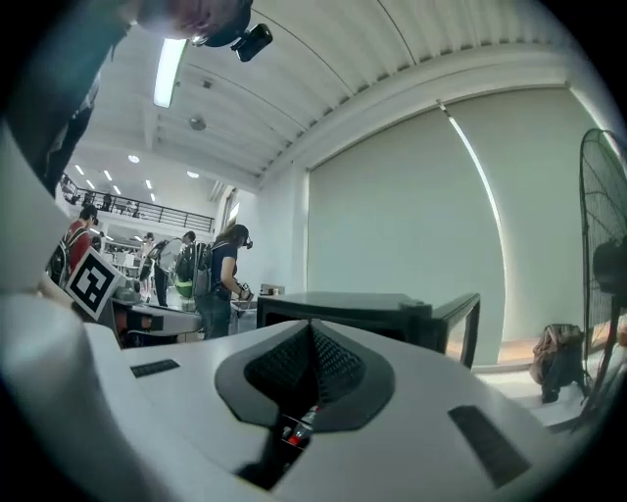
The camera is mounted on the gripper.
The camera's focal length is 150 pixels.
How far is point (x=189, y=273) from me, looking through this camera? Around 92cm.
Point (x=325, y=158) vs point (x=409, y=168), which is nearer the lens? Point (x=409, y=168).
Let me know whether point (x=243, y=176) is farther from the camera than 500cm. Yes or no? No.
Range to point (x=250, y=323)? Around 115cm.
Looking at this photo, what's the depth of point (x=285, y=270)? Around 165cm.
